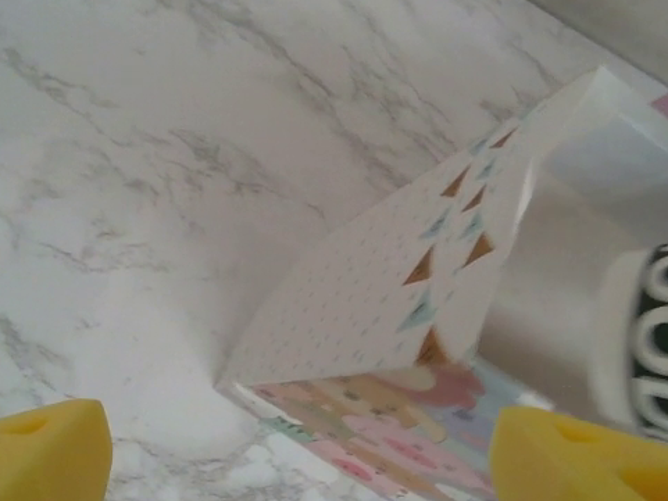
Prompt: distance from camera to the bag at (382, 293)?
1: 201 millimeters 2: 297 millimeters
Response: 1

Prompt: For my depth test, please say which of the point at (453, 171) and the point at (132, 36) is the farther object.
1: the point at (132, 36) 2: the point at (453, 171)
Response: 1

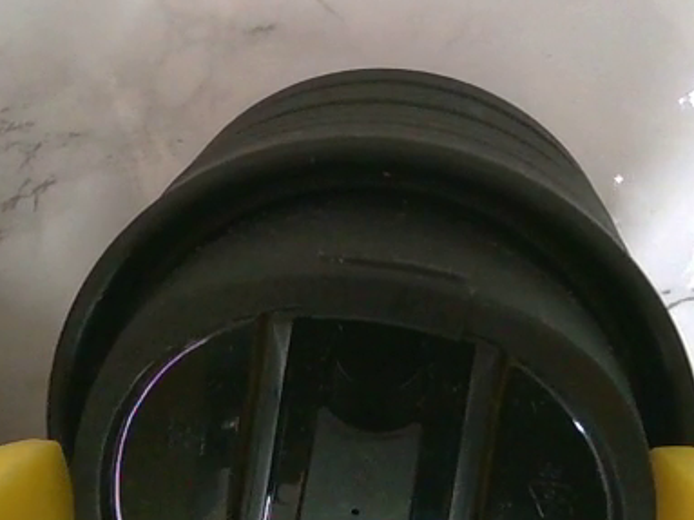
Prompt: distance from camera to the black lid at (370, 365)?
1: 83 millimeters 2: 38 millimeters
Response: 1

Prompt: For my depth test, please say which of the point at (361, 341) and the point at (651, 129) is the farther object.
1: the point at (361, 341) 2: the point at (651, 129)
Response: 2

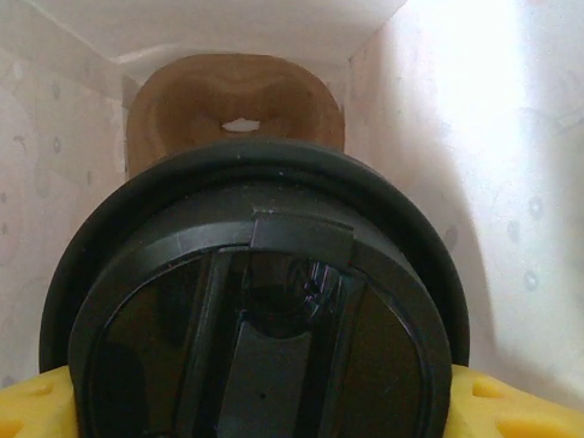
Prompt: distance from camera to the takeout coffee at (257, 364)?
1: 127 millimeters 2: 82 millimeters 3: 53 millimeters
Response: 2

